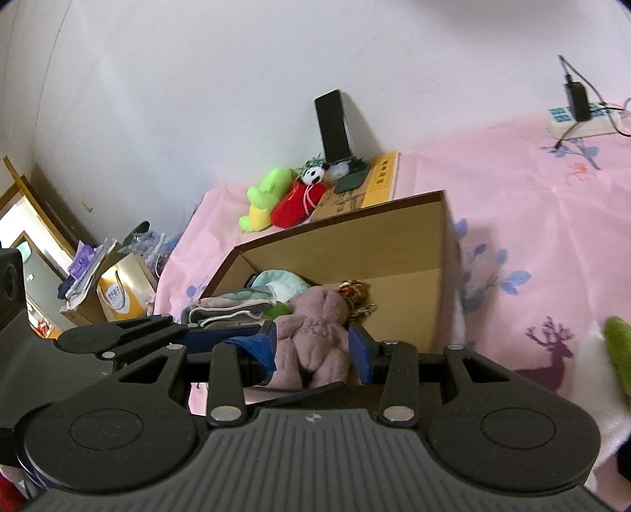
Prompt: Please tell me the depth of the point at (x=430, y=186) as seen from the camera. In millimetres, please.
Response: Close to 470 millimetres.

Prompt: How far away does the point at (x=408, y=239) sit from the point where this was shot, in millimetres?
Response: I'd estimate 325 millimetres.

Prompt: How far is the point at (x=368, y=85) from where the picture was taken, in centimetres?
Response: The camera is 54 centimetres from the point at (x=368, y=85).

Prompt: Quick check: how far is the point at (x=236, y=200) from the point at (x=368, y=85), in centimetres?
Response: Around 49 centimetres, point to point.

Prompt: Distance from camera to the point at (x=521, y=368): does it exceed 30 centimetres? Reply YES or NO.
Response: NO

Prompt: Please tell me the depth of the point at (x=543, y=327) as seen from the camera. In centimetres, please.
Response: Its depth is about 21 centimetres.

